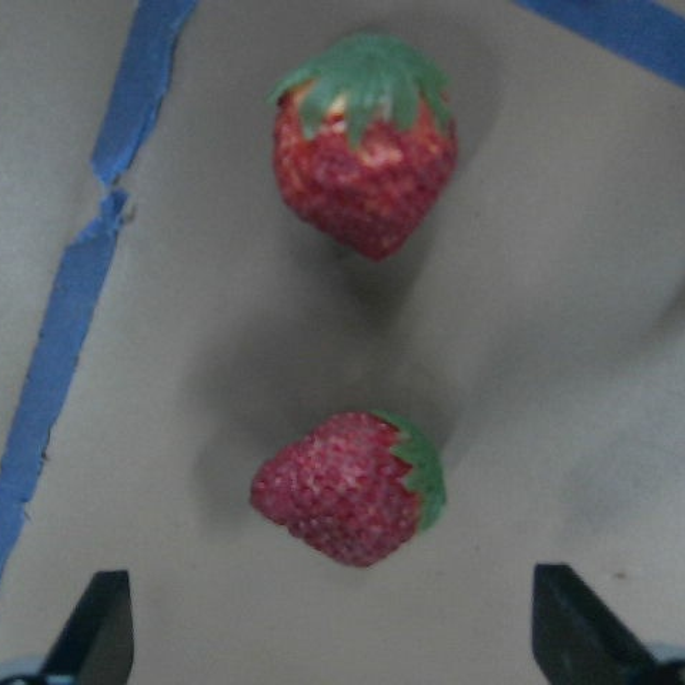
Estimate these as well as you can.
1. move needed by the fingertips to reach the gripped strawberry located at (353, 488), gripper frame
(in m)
Should be 0.003 m right, 0.034 m up and 0.030 m back.
